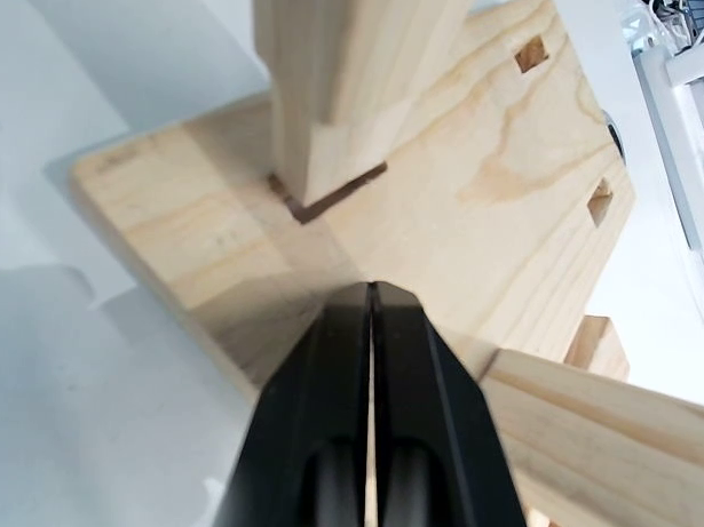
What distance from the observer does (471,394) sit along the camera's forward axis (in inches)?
2.42

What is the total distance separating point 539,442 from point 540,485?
1.2cm

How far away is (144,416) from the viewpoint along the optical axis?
0.299 feet

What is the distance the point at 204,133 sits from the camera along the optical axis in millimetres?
93

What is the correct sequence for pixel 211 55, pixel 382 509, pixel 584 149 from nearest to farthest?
pixel 382 509
pixel 211 55
pixel 584 149

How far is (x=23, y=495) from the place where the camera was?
0.256 feet

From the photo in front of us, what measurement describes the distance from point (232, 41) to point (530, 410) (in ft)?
0.52

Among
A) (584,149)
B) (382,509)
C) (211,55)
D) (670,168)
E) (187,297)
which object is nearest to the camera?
(382,509)

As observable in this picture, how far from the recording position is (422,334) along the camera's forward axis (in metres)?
0.07

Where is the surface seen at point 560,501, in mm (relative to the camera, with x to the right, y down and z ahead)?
(59, 68, 94)

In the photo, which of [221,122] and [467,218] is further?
[467,218]

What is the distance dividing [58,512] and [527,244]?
18.0 cm

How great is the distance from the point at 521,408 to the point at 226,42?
0.518ft

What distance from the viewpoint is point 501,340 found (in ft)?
0.44

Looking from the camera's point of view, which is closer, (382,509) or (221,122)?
(382,509)

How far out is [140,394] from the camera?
0.298 feet

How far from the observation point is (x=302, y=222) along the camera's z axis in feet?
0.33

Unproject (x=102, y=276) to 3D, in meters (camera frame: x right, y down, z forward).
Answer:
(-0.063, 0.003, 0.089)

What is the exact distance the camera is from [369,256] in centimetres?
10.8

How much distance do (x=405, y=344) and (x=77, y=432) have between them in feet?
0.28

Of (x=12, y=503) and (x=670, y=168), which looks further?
(x=670, y=168)

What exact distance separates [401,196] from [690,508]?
4.46 inches

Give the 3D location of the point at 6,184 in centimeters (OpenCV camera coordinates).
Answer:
(-8.2, -1.9, 8.5)
